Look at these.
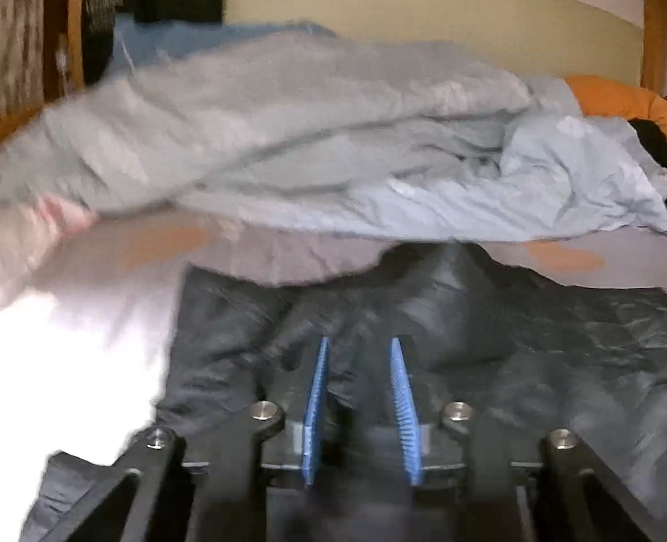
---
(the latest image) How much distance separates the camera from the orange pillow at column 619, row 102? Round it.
It's about 0.65 m away.

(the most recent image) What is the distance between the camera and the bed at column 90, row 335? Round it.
0.30 m from the camera.

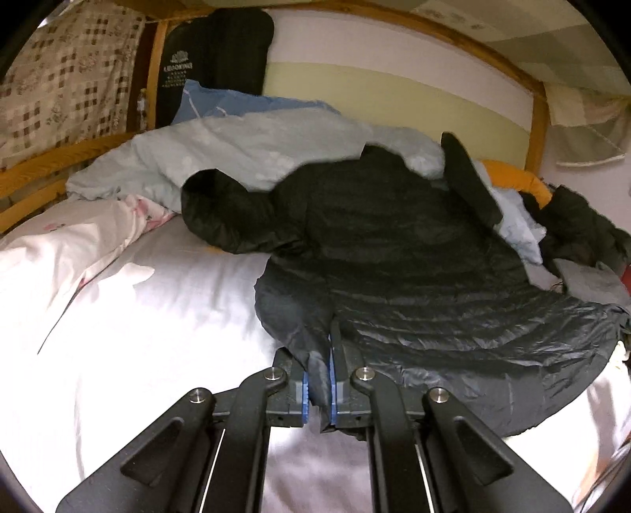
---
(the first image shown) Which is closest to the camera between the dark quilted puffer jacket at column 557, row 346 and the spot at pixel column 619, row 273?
The dark quilted puffer jacket at column 557, row 346 is the nearer one.

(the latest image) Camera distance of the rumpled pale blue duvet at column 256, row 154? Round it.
Its depth is about 0.54 m.

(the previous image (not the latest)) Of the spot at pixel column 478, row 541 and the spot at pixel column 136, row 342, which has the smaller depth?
The spot at pixel column 478, row 541.

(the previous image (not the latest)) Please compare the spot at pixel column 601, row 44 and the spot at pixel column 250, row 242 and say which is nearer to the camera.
The spot at pixel column 250, row 242, I think.

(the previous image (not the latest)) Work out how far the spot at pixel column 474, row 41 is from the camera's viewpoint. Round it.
Around 0.77 m.

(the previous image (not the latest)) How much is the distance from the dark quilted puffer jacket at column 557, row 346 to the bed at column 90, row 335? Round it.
The distance is about 0.44 m.

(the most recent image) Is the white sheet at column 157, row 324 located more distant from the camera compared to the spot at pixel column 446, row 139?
Nope.

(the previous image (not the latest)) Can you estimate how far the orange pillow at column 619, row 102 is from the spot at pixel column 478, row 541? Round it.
Estimated: 1.13 m.

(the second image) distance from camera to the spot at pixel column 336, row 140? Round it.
0.60 m, roughly.

